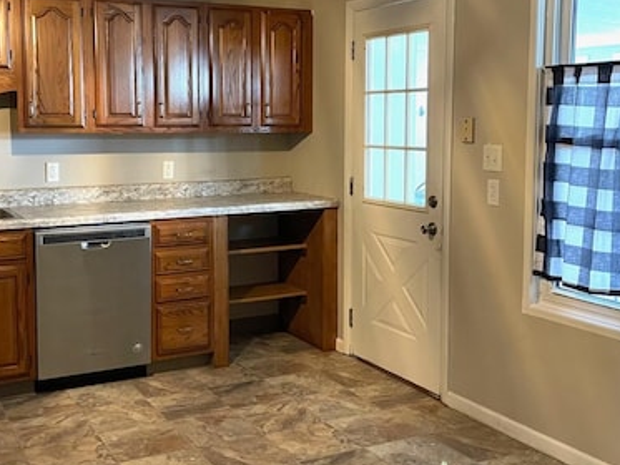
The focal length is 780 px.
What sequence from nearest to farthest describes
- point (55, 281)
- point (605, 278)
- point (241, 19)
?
point (605, 278)
point (55, 281)
point (241, 19)

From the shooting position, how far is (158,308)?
14.2 ft

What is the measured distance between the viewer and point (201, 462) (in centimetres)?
334

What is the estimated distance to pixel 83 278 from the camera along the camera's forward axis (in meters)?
4.08

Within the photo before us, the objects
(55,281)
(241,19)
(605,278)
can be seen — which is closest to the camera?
(605,278)

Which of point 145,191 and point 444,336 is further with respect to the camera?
point 145,191

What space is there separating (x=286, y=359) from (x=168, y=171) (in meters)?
1.39

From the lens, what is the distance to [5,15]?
3988mm

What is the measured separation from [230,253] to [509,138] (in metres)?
1.83

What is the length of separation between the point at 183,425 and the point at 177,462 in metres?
0.39

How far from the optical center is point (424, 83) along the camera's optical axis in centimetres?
407

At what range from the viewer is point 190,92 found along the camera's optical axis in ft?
15.1

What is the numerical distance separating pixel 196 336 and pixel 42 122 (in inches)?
58.4

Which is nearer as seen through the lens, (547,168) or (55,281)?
(547,168)

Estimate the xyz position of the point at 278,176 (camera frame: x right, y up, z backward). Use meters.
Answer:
(-0.22, 0.39, -5.36)

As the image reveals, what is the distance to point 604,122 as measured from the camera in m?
3.06

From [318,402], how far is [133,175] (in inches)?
72.2

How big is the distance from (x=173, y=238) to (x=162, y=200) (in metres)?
0.59

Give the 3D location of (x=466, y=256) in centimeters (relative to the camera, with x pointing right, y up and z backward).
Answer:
(76, -11, -387)

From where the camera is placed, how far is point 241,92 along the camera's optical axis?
480cm

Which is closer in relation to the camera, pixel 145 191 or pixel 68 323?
pixel 68 323

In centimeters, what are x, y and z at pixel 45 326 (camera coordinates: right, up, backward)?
(-138, -49, -401)

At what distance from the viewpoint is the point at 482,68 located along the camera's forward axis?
3676mm
